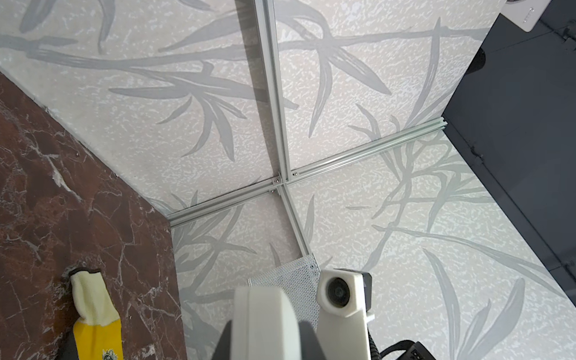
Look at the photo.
### camera to the spot at x=181, y=280 longer than camera to the spot at x=69, y=119? Format: JSON
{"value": true}

### For this photo, is the spot at x=340, y=346 or the spot at x=500, y=313 closer to the camera? Format: JSON
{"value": "spot at x=340, y=346"}

### What is the true 3D distance from the spot at x=14, y=70 to the spot at x=181, y=280? Answer in cm. Format: JSON
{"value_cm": 61.0}

### I need to know: is the spot at x=244, y=206 over 50 cm from the camera? Format: JSON
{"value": true}

### Please identify which of the spot at x=14, y=70 and the spot at x=180, y=243 is nearest the camera. Format: JSON
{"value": "spot at x=14, y=70"}

